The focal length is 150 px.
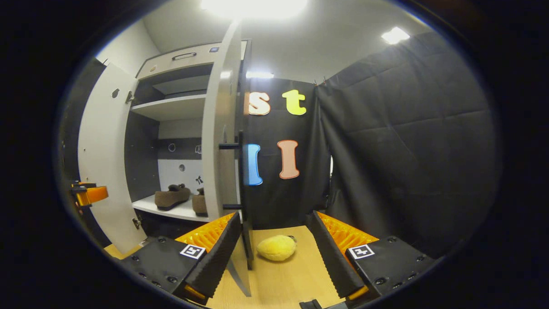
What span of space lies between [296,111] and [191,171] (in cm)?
92.2

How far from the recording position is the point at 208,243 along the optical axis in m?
0.081

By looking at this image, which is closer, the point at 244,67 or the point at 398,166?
the point at 244,67

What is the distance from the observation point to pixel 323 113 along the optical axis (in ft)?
3.818

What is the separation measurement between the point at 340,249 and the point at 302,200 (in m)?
1.087

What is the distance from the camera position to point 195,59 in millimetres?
386

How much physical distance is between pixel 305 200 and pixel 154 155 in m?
1.104

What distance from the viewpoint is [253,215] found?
100.9 centimetres

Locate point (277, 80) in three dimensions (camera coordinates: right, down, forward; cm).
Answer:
(2.8, -74.2, 114.8)

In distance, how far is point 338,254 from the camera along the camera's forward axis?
67mm

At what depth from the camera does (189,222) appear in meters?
0.605

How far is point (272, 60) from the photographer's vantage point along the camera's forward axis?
46.32 inches

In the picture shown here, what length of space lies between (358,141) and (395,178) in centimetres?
37.0

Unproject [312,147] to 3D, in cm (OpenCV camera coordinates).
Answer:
(30.9, -6.4, 114.0)

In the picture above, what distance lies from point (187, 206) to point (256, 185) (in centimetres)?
58.1

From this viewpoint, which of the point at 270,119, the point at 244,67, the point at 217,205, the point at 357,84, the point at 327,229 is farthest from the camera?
the point at 270,119

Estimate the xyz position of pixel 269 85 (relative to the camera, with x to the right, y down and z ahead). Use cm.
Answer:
(-4.3, -66.3, 112.0)

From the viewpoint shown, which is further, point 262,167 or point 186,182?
point 262,167

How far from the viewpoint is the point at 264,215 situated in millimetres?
1028

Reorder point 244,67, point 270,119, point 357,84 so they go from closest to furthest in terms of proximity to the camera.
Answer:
1. point 244,67
2. point 357,84
3. point 270,119

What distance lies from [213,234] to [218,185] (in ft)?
0.279

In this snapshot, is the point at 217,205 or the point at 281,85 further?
the point at 281,85

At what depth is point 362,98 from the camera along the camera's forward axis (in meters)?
0.762
